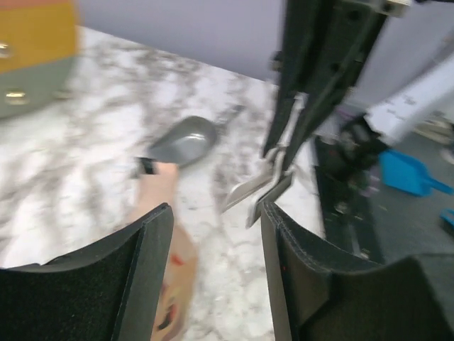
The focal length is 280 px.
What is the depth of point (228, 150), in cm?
54.9
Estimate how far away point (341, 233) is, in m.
0.525
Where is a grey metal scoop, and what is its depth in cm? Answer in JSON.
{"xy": [189, 140], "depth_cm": 53.1}
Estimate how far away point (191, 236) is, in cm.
43.1
